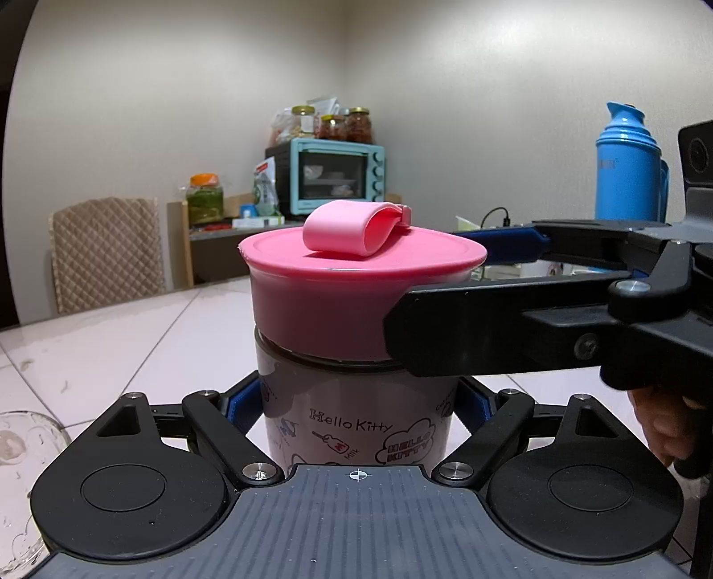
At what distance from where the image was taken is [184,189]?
111.2 centimetres

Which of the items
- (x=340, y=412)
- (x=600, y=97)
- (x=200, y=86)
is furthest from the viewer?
(x=200, y=86)

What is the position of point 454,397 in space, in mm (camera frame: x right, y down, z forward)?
(35, 39, 119)

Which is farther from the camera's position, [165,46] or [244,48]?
[244,48]

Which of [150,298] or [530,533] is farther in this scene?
[150,298]

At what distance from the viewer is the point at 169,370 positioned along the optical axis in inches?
11.61

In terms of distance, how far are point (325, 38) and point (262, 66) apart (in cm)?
41.4

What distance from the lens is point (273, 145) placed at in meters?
1.332

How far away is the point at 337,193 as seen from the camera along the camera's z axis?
4.398ft

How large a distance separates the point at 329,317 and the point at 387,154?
1.449 meters

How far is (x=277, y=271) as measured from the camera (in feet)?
0.307

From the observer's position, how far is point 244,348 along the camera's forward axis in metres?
0.354

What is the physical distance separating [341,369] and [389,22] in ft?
5.631

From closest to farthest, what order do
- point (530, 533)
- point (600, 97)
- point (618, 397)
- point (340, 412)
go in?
point (530, 533)
point (340, 412)
point (618, 397)
point (600, 97)

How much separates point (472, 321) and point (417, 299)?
0.051ft

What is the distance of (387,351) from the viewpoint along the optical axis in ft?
0.295

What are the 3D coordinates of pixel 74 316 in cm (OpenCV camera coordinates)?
(-47.9, 3.8, 40.7)

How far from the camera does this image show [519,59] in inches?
33.37

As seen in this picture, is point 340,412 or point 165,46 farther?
point 165,46

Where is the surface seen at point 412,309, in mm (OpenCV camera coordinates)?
(14, 4, 88)

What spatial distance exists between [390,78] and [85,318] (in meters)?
1.461

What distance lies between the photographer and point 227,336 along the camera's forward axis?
38.4cm

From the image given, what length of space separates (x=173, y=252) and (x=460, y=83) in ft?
4.211
